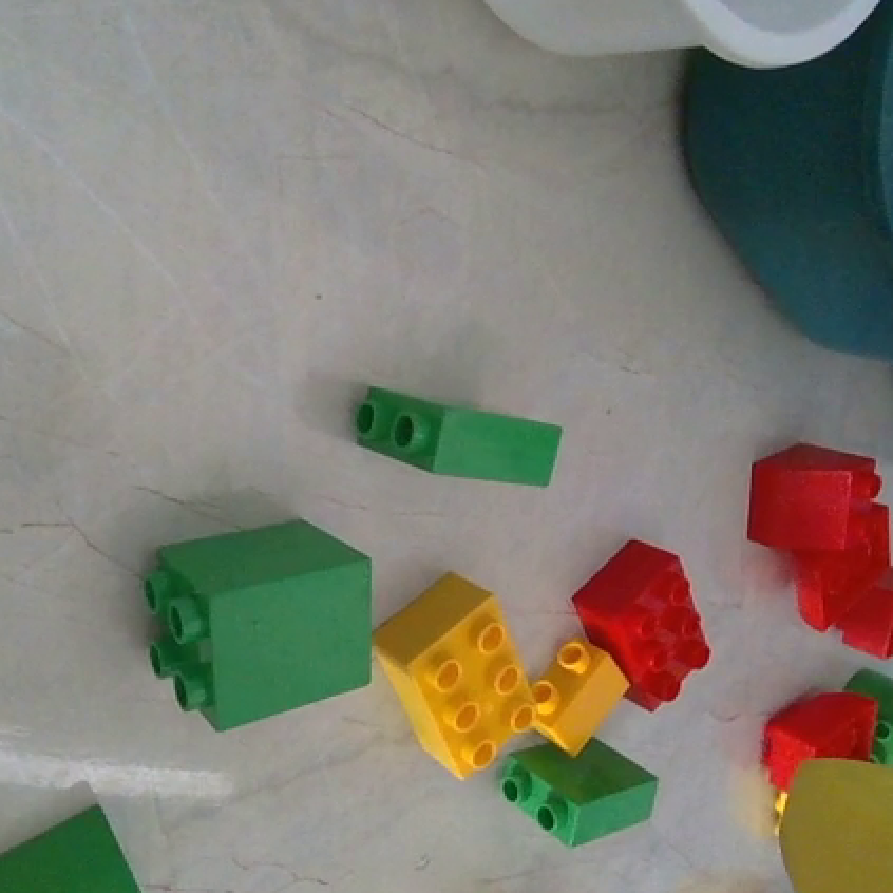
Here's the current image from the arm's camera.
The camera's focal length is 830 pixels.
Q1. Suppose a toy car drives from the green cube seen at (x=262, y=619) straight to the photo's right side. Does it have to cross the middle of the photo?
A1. Yes

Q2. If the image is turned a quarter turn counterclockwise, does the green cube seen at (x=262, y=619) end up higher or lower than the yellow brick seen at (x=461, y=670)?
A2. Lower

